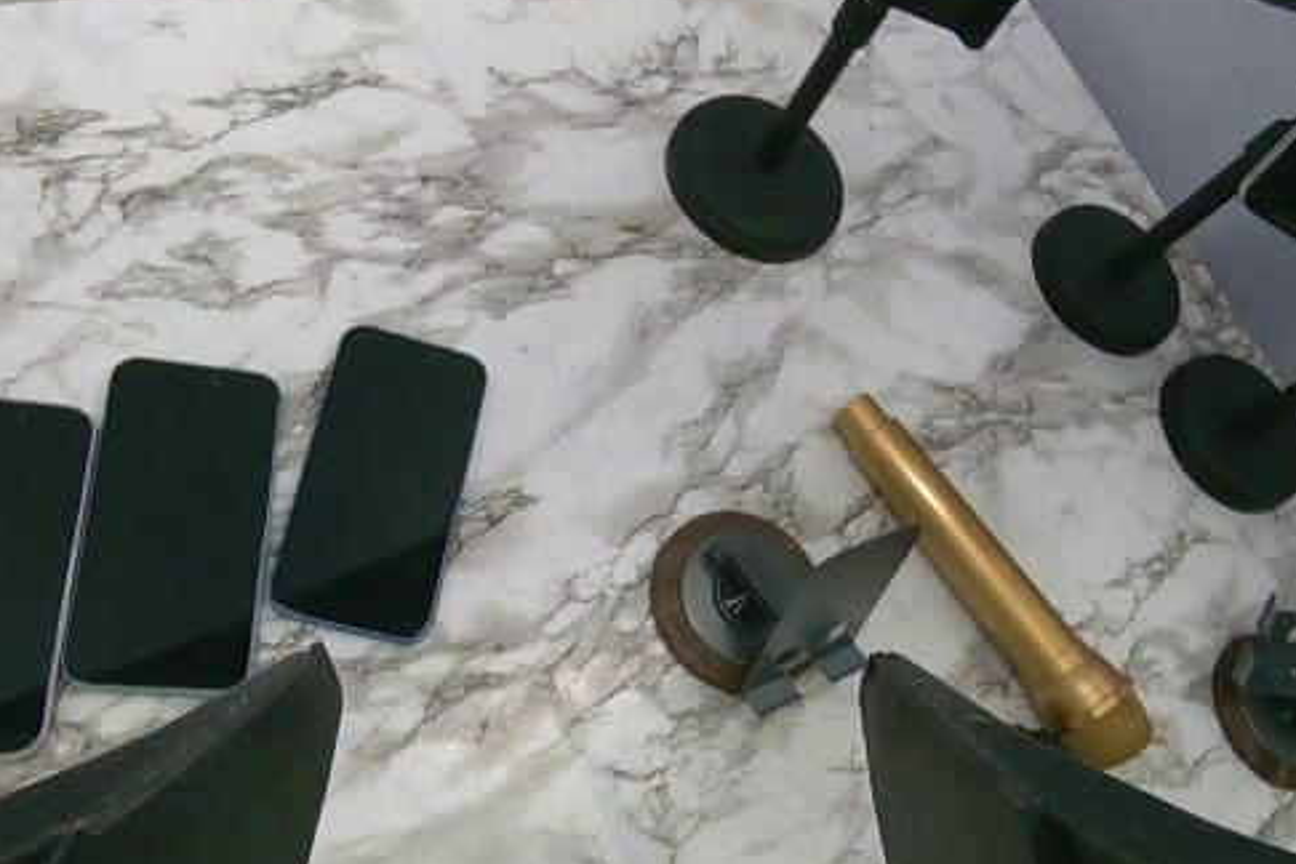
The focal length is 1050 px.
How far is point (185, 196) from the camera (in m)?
0.499
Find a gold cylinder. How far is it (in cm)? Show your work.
Pixel: (1089, 702)
Endpoints: (835, 419), (1132, 754)
Size in pixels = √((1132 − 835)² + (754 − 419)²) = 448 px
Physical size ≈ 23.0 cm
Distance = focal length × physical size ÷ size in pixels = 1050 × 23.0 ÷ 448 = 53.9 cm
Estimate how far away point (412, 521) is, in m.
0.472
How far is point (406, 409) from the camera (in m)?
0.490
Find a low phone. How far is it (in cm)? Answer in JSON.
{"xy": [174, 529], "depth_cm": 43.3}
